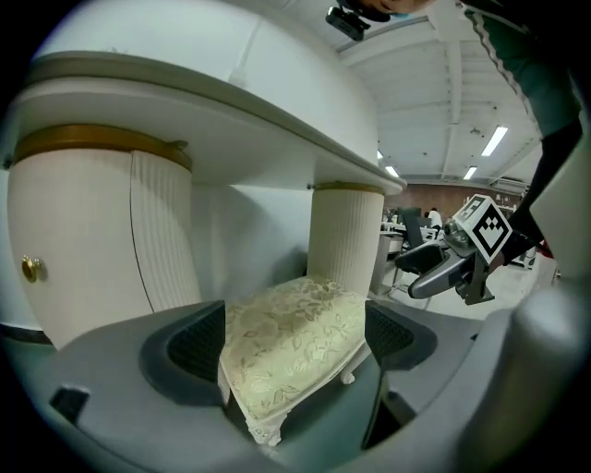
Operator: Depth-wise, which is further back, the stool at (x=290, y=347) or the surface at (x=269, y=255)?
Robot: the surface at (x=269, y=255)
